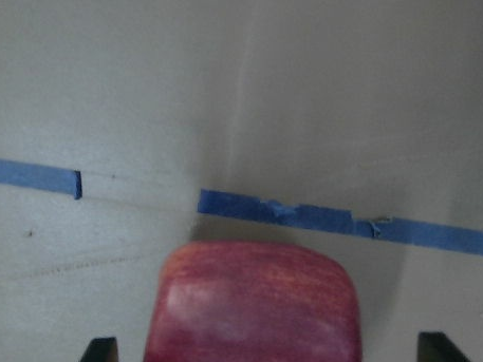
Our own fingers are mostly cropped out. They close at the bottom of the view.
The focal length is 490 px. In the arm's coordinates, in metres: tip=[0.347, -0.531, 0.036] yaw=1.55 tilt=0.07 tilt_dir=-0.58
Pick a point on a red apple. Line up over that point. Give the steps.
Red apple: pixel (253, 342)
Spot straight below the gripper: (264, 345)
Error right in the image ≈ -0.003 m
Error up in the image ≈ 0.013 m
Image right, in the arm's axes = (cos(yaw), sin(yaw)) = (cos(1.55), sin(1.55)) = (0.021, 1.000)
Image up, in the arm's axes = (-sin(yaw), cos(yaw)) = (-1.000, 0.021)
Move = error right × image right + error up × image up = -0.003 × (0.021, 1.000) + 0.013 × (-1.000, 0.021) = (-0.013, -0.003) m
Goal = tip + move = (0.347, -0.531) + (-0.013, -0.003) = (0.334, -0.534) m
Length of the move = √((-0.013)² + (-0.003)²) = 0.013 m
Lined up before the move (within 0.02 m)? 0.013 < 0.02, so yes
